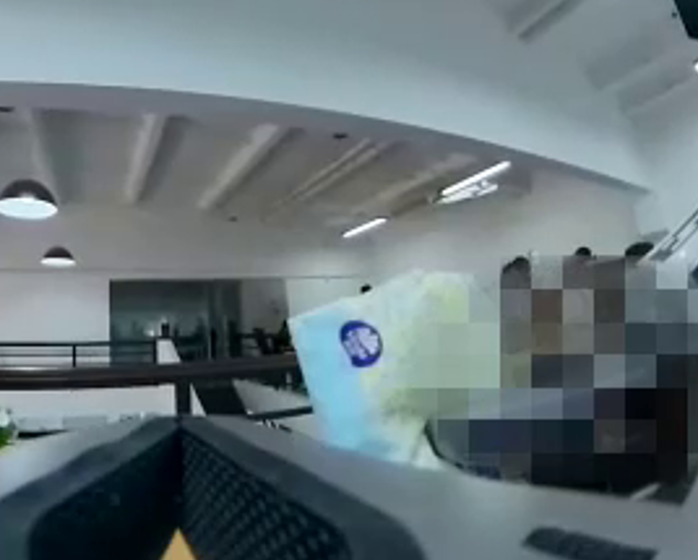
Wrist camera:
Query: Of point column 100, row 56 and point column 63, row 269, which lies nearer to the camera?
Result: point column 100, row 56
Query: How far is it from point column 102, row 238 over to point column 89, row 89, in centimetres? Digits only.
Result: 528
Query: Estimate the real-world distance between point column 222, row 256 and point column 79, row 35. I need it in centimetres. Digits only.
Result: 581
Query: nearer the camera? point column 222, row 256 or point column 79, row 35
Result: point column 79, row 35
